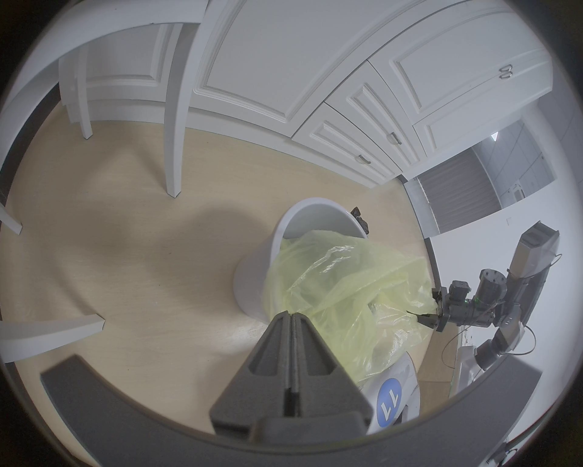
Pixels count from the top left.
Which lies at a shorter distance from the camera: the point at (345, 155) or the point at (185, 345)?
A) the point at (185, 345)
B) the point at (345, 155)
A
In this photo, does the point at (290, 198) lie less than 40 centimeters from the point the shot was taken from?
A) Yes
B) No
B
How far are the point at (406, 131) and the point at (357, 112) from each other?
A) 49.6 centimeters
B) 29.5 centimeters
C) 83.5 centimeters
B
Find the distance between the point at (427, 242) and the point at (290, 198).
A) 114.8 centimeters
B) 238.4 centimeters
B
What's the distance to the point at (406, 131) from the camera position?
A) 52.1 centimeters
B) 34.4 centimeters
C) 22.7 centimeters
A
